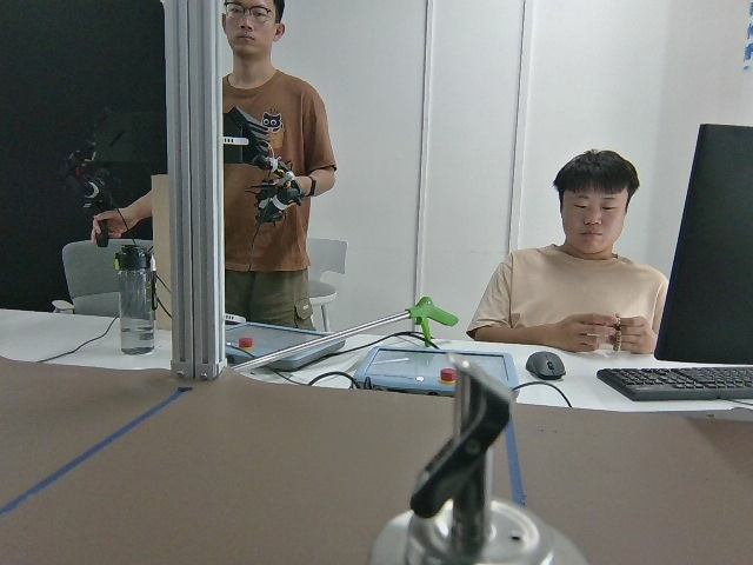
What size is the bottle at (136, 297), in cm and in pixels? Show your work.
Physical span ≈ 23.9 cm
Edges: (133, 245), (140, 353)
Span in pixels = sqrt((140 - 133)^2 + (353 - 245)^2) = 108 px
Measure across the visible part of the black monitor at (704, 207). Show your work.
Physical span ≈ 31.6 cm
Edges: (704, 125), (704, 361)
Span in pixels = 361 - 125 = 236 px
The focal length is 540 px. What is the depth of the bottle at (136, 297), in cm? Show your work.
Distance from the camera = focal length * physical span / span in pixels = 540 * 23.9 / 108 = 119.5 cm
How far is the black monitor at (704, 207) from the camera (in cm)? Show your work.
Distance from the camera = focal length * physical span / span in pixels = 540 * 31.6 / 236 = 72.3 cm
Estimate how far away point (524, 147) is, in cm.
246.5
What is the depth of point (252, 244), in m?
1.785
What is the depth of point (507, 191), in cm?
250.6
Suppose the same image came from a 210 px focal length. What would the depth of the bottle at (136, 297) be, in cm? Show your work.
Distance from the camera = focal length * physical span / span in pixels = 210 * 23.9 / 108 = 46.5 cm
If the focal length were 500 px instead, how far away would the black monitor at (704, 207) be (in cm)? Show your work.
Distance from the camera = focal length * physical span / span in pixels = 500 * 31.6 / 236 = 66.9 cm
